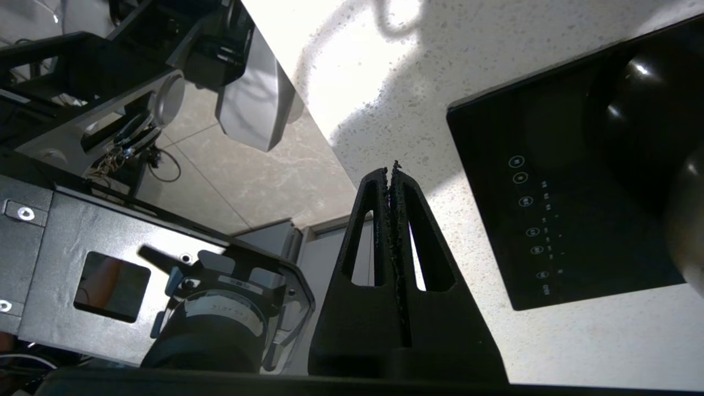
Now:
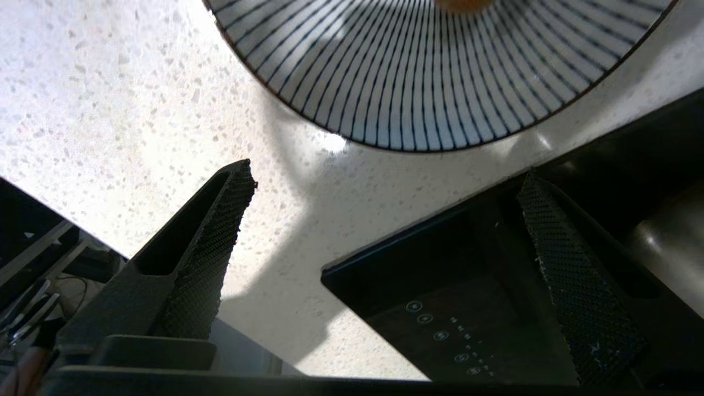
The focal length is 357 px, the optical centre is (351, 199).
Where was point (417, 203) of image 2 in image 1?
[562, 43]
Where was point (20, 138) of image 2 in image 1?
out of view
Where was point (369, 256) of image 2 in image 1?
[499, 95]
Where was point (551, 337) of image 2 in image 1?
[620, 222]
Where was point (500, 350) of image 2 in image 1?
[570, 229]
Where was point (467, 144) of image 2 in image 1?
out of view
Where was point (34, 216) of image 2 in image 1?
[112, 79]
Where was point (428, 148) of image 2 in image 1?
out of view
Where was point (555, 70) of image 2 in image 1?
out of view
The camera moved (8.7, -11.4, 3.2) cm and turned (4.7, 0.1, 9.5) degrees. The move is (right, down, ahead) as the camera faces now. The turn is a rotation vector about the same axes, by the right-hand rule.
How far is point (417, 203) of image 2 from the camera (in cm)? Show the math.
In image 1: (562, 43)
Lens distortion: small
Corrected for the turn = (562, 43) rotated by (-4.7, -0.1, -9.5) degrees = (529, 46)
Parallax in y = 46 − 203 = -157 px
Pixels from centre = 46 − 199 = -153 px
Depth = (focal length × move down − pixels from centre × move ahead) ÷ parallax = (357 × (-11.4) − (-153) × 3.2) ÷ (-157) = (-4069.8 − (-489.6)) ÷ (-157) = -3580.2 ÷ (-157) = 22.8 cm
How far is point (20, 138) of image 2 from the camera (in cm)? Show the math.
In image 1: out of view, so can't triangulate
Estimated depth ≈ 18.9 cm
